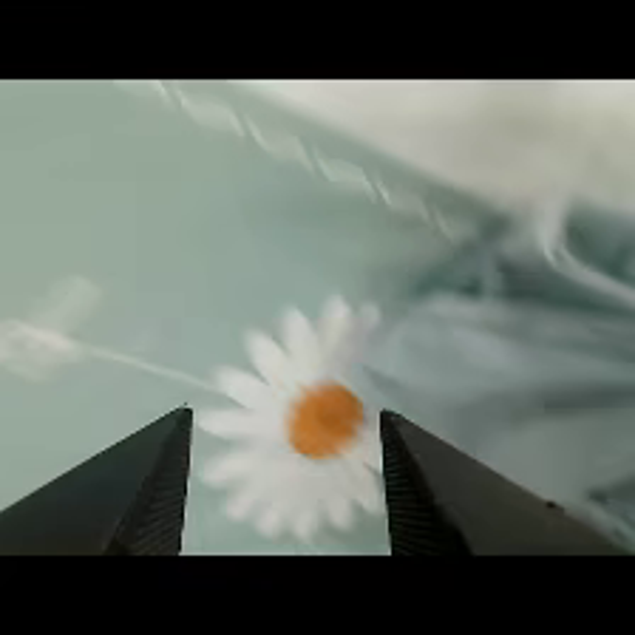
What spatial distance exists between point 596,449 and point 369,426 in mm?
151

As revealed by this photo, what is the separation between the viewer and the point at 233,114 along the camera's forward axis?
0.947 ft

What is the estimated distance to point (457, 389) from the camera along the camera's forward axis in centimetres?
34.5

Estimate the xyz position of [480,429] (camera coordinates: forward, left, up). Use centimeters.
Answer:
(35.4, -9.6, -5.3)

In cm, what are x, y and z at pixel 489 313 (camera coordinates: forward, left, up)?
(34.6, -9.8, 0.8)

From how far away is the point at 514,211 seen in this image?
0.344m

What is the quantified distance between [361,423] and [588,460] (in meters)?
0.152

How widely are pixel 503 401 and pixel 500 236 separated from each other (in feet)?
0.282

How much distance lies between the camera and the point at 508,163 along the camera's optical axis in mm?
339

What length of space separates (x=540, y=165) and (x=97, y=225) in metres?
0.220

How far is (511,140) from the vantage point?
0.338m

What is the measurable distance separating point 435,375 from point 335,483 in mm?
72

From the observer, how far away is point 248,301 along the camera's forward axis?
0.298m

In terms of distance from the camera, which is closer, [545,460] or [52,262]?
[52,262]

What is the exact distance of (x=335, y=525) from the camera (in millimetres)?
332

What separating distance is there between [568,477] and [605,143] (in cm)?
18.4

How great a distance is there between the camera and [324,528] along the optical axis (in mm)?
329

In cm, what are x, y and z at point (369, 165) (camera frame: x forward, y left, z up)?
(31.3, -3.4, 7.5)

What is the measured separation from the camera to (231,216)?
0.957 ft

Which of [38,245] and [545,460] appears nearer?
[38,245]
